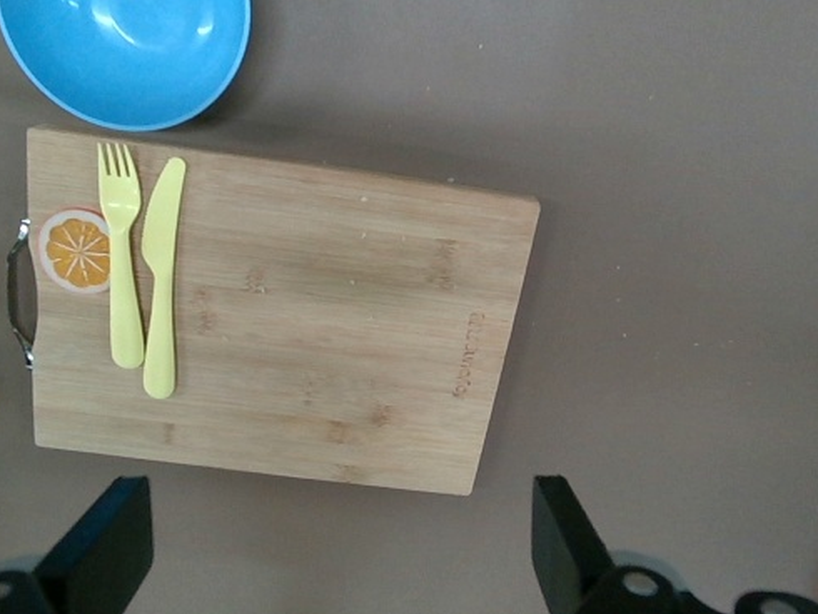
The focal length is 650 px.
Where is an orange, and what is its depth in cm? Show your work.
Location: (72, 239)
Edge pixels: (74, 209), (74, 291)
Apparent size = 291 - 209 = 82 px
Actual size ≈ 5.6 cm
Depth = focal length · actual size / apparent size = 650 · 5.6 / 82 = 44.4 cm
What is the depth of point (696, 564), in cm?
54.1
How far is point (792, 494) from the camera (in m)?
0.520
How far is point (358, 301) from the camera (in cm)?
43.9
